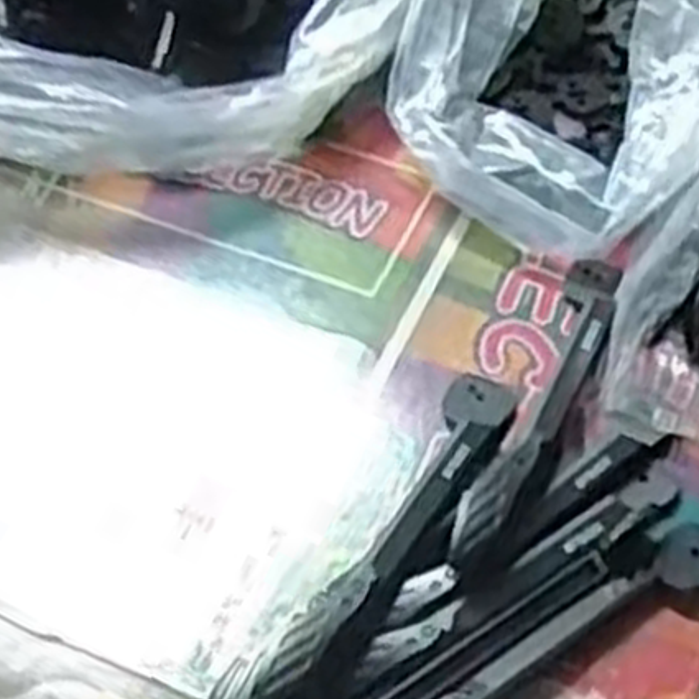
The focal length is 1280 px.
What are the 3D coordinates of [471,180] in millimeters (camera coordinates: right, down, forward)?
(34, -47, 356)

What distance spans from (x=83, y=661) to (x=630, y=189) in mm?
183

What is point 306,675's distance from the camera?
0.913 ft

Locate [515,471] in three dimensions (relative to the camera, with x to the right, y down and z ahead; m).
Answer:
(0.039, 0.029, 0.300)

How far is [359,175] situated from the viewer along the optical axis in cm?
38.3

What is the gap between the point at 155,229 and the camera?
0.376 metres

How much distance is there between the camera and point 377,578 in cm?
28.9

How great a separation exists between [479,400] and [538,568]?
0.170 feet

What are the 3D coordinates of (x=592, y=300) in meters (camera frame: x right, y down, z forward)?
(0.065, -0.013, 0.339)

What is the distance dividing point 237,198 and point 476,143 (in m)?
0.072

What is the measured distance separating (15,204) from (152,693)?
16.5 cm

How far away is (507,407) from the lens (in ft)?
1.086

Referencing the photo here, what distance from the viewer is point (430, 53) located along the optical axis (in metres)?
0.372

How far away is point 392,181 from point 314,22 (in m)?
0.052

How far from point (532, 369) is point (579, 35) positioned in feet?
0.402

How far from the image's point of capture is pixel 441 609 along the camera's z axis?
0.290 metres

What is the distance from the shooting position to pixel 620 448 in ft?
1.026

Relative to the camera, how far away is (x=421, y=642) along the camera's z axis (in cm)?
28.6
